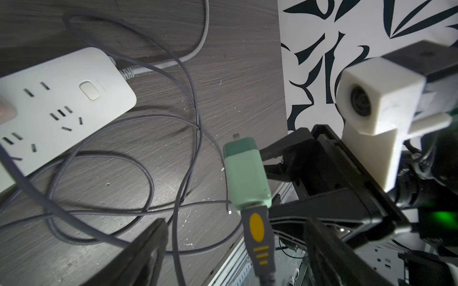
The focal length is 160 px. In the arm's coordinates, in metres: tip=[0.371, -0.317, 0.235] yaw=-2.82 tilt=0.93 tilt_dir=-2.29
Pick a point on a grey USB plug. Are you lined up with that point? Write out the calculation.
Grey USB plug: pixel (258, 235)
Where the gripper would land if lowered vertically: (233, 228)
Error right in the image ≈ 0.005 m
Error up in the image ≈ -0.002 m
Image right, in the arm's axes = (cos(yaw), sin(yaw)) = (cos(-2.82), sin(-2.82)) = (-0.949, -0.316)
Image up, in the arm's axes = (-sin(yaw), cos(yaw)) = (0.316, -0.949)
Move = error right × image right + error up × image up = 0.005 × (-0.949, -0.316) + (-0.002) × (0.316, -0.949) = (-0.005, 0.000) m
New position = tip + move = (0.371, -0.317) + (-0.005, 0.000) = (0.366, -0.317) m
Distance to move = √((-0.005)² + 0.000²) = 0.005 m
Lined up (within 0.02 m)? 0.005 < 0.02, so yes
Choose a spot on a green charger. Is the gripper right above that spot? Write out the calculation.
Green charger: pixel (245, 173)
Where the gripper would land if lowered vertically: (233, 228)
Error right in the image ≈ 0.011 m
Error up in the image ≈ 0.029 m
Image right, in the arm's axes = (cos(yaw), sin(yaw)) = (cos(-2.82), sin(-2.82)) = (-0.949, -0.316)
Image up, in the arm's axes = (-sin(yaw), cos(yaw)) = (0.316, -0.949)
Move = error right × image right + error up × image up = 0.011 × (-0.949, -0.316) + 0.029 × (0.316, -0.949) = (-0.001, -0.031) m
New position = tip + move = (0.371, -0.317) + (-0.001, -0.031) = (0.370, -0.348) m
Distance to move = √((-0.001)² + (-0.031)²) = 0.031 m
Lined up (within 0.02 m)? 0.031 ≥ 0.02, so no
